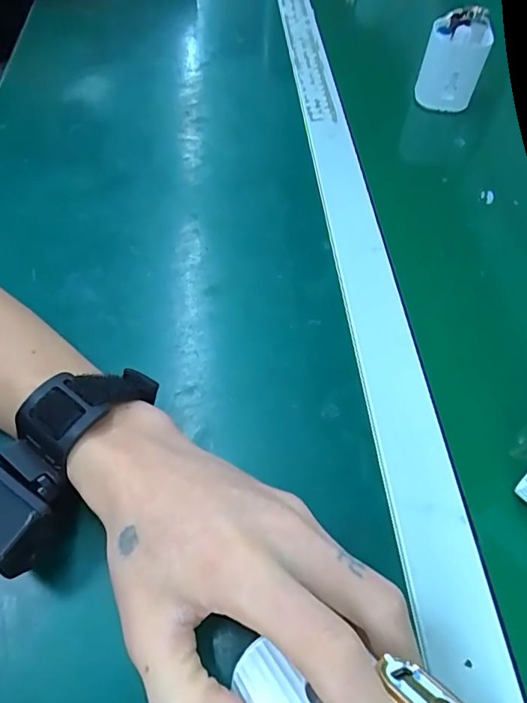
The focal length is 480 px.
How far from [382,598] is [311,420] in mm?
126

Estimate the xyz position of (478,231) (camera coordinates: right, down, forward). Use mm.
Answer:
(177, -98, 396)

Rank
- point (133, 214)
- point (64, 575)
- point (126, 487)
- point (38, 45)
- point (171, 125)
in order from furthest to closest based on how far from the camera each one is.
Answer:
point (38, 45)
point (171, 125)
point (133, 214)
point (64, 575)
point (126, 487)

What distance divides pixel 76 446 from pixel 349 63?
0.727 metres

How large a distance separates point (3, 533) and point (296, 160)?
357 millimetres

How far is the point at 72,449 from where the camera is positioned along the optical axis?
0.724 ft

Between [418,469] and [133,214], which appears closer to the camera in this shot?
[418,469]

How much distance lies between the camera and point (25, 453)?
23.5 cm

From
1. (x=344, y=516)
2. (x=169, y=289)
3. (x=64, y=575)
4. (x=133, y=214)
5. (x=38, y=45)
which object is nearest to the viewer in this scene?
(x=64, y=575)

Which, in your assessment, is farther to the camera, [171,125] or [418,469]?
[171,125]

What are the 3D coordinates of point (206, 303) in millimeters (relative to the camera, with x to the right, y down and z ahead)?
(-40, -33, 336)

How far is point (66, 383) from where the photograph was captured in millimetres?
234

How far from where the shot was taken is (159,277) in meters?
0.348

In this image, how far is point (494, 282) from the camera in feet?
1.200

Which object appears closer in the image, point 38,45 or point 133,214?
point 133,214

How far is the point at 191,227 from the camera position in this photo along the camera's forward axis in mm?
376

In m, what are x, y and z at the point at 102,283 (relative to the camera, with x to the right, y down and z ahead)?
(-0.115, -0.048, 0.343)

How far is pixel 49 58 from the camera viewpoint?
0.496 metres

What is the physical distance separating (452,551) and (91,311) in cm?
26.3

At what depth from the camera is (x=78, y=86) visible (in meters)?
0.488

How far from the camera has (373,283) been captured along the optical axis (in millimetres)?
346

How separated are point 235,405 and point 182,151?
0.254 meters

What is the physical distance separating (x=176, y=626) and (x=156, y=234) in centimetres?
27.8
